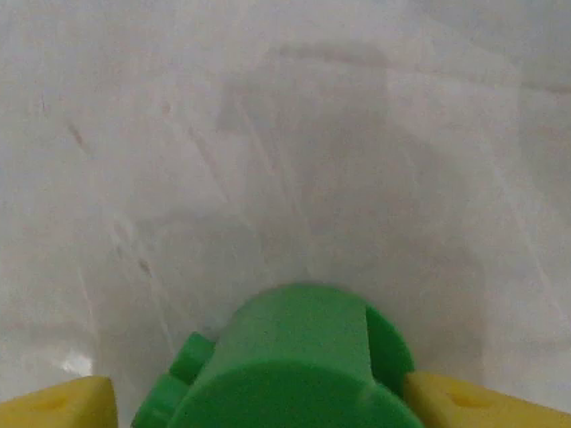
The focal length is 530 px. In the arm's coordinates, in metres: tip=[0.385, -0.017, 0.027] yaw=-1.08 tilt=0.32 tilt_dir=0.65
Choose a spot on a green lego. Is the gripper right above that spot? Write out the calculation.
Green lego: at (280, 423)
Going straight down, the gripper lands at: (255, 403)
Error right in the picture ≈ 0.004 m
Error up in the picture ≈ 0.012 m (measured parallel to the ground, though from here the point appears below the landing spot)
Picture right, in the arm's axes = (cos(yaw), sin(yaw)) = (cos(-1.08), sin(-1.08)) = (0.471, -0.882)
Picture up, in the arm's axes = (-sin(yaw), cos(yaw)) = (0.882, 0.471)
Move = error right × picture right + error up × picture up = 0.004 × (0.471, -0.882) + 0.012 × (0.882, 0.471) = (0.012, 0.002) m
New position = tip + move = (0.385, -0.017) + (0.012, 0.002) = (0.397, -0.015) m
Distance to move = √(0.012² + 0.002²) = 0.012 m
Lined up (within 0.02 m)? 0.012 < 0.02, so yes
